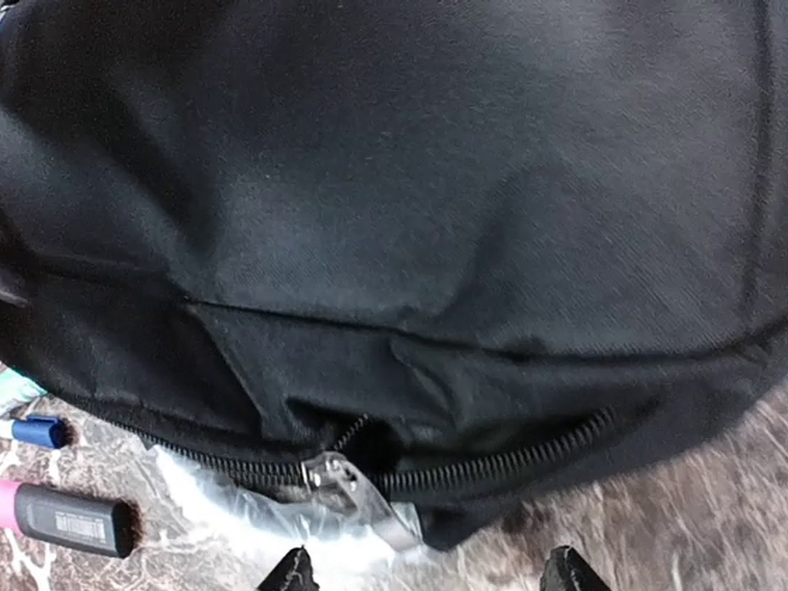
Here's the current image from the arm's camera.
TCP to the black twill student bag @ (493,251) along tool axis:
32 mm
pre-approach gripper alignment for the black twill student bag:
right: 12 mm, up: 61 mm
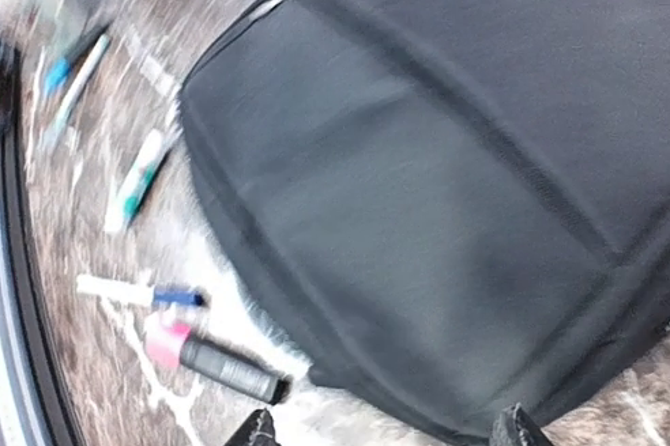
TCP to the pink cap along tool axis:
164 mm
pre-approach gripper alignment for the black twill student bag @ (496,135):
right: 43 mm, up: 34 mm
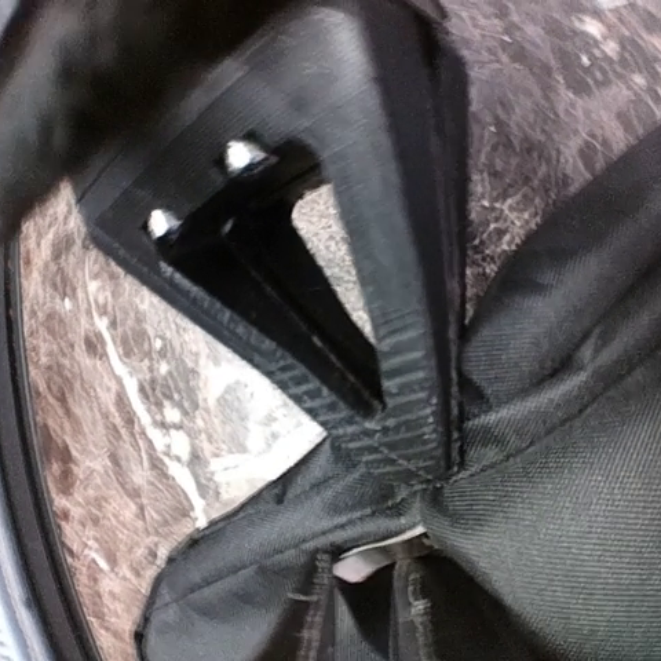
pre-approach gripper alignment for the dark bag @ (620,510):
right: 41 mm, up: 33 mm
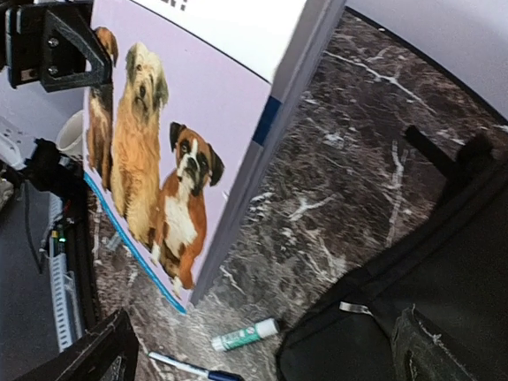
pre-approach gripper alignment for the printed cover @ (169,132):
left: 43 mm, up: 52 mm
